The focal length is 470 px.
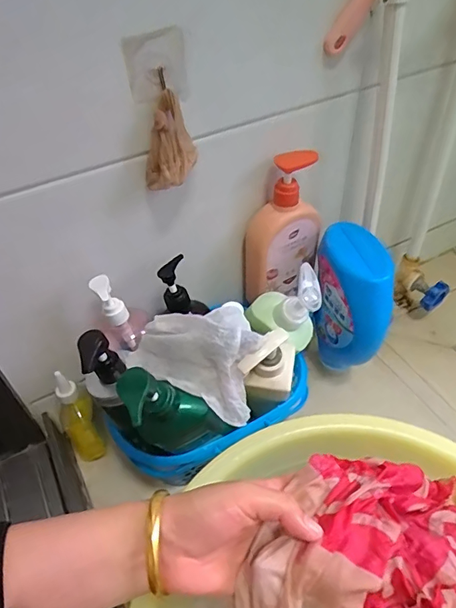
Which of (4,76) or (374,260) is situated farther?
(374,260)

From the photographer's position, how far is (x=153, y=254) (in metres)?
0.562

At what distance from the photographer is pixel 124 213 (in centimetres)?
52.0

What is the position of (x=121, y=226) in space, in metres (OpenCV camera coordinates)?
(-0.122, -0.089, 0.533)

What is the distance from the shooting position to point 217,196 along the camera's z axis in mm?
545

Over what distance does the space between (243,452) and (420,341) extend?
1.430 ft

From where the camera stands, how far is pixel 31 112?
0.340 metres

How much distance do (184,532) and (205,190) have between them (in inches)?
14.20

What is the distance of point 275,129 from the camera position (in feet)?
1.735

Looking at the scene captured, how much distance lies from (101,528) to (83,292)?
0.335 metres

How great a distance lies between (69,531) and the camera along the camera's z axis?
11.78 inches

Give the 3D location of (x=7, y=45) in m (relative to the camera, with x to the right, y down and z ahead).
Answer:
(-0.101, -0.118, 0.212)

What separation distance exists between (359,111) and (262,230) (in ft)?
0.625

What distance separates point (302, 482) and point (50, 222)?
35.7 centimetres

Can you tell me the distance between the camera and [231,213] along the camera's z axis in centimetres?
57.2

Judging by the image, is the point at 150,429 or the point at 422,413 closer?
the point at 150,429

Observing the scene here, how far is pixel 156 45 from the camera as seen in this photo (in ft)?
1.407

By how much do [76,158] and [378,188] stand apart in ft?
1.246

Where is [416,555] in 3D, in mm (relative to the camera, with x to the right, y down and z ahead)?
(135, 180, 332)

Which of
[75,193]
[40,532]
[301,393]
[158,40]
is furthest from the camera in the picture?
[301,393]

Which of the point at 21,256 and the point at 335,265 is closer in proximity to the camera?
the point at 21,256

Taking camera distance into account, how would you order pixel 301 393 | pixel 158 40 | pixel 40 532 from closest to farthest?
pixel 40 532, pixel 158 40, pixel 301 393

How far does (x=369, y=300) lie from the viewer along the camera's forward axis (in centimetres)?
54.8
